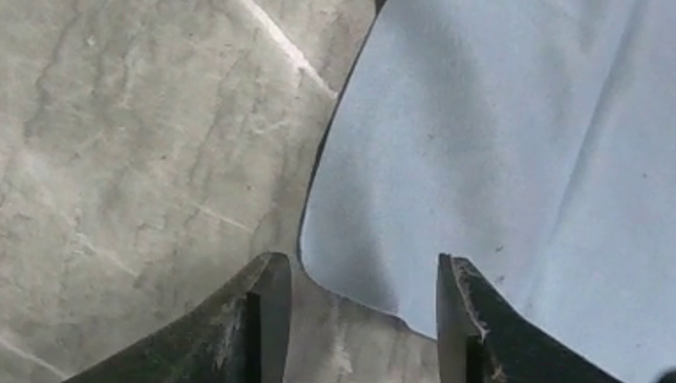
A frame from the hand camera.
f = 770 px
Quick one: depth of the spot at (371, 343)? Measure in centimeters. 17.3
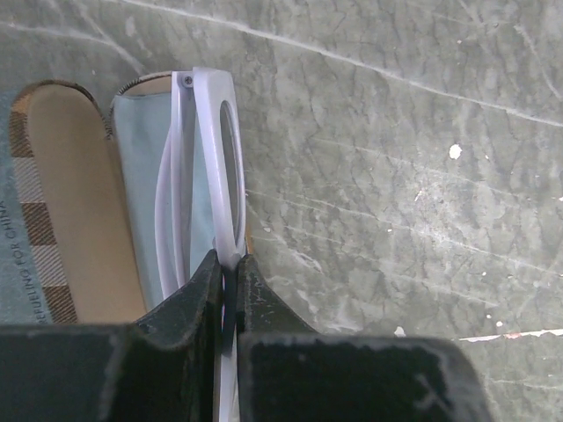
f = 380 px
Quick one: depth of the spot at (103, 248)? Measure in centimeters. 16.4
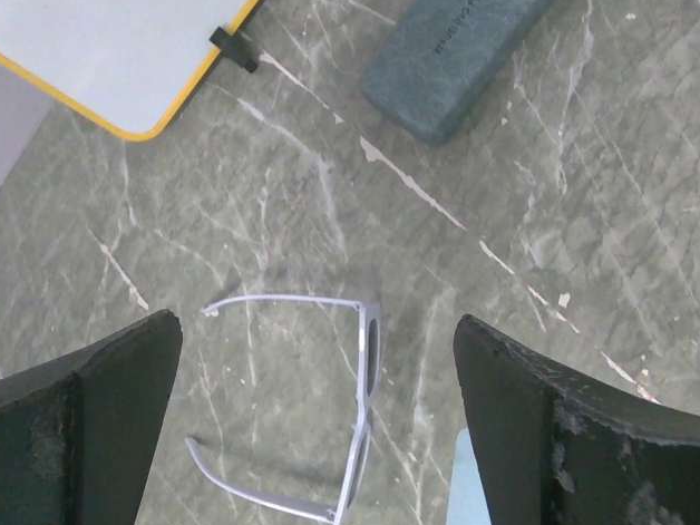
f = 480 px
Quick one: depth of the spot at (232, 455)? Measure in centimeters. 37.5
